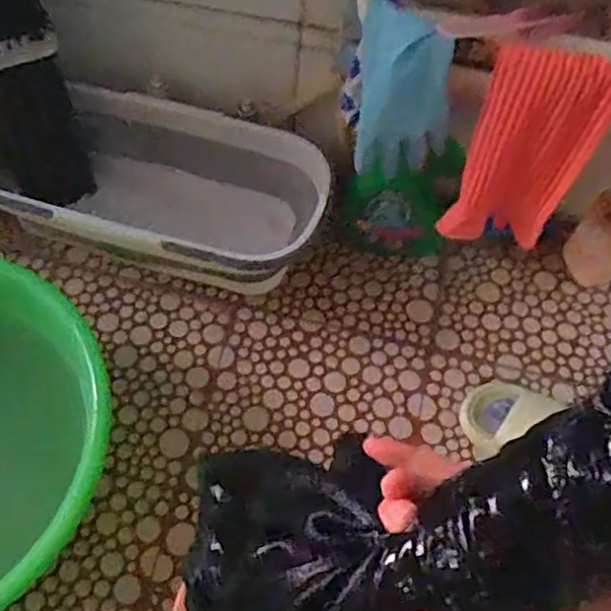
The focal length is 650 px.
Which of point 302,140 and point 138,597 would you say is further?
point 302,140

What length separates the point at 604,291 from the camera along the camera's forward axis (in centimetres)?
110.3

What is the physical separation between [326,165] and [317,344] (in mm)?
285

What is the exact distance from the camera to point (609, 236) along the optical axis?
1.017 m

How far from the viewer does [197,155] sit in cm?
105.5

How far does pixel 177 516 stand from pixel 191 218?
488 millimetres

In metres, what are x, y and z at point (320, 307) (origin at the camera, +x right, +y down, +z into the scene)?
(0.021, 0.003, 1.051)

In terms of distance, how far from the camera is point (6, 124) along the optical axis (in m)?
0.958

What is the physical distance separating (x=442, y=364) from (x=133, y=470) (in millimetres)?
485

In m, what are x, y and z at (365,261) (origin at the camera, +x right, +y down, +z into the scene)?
(0.097, -0.072, 1.090)

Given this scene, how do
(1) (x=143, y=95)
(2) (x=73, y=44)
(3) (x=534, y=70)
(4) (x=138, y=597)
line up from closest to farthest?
(3) (x=534, y=70) → (4) (x=138, y=597) → (2) (x=73, y=44) → (1) (x=143, y=95)

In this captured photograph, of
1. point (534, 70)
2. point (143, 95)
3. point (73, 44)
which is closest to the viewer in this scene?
point (534, 70)

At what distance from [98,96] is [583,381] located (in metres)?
0.857

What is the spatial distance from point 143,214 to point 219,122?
198mm

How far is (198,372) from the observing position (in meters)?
0.978

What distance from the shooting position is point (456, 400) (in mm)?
984

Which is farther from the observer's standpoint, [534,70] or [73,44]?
[73,44]

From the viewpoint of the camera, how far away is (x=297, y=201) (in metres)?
1.093

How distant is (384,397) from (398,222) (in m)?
0.294

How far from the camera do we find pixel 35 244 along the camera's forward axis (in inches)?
40.88

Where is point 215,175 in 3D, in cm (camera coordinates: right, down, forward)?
(-14.9, -21.4, 107.2)

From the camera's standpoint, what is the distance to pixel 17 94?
3.058 ft

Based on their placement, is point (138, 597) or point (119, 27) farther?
point (119, 27)
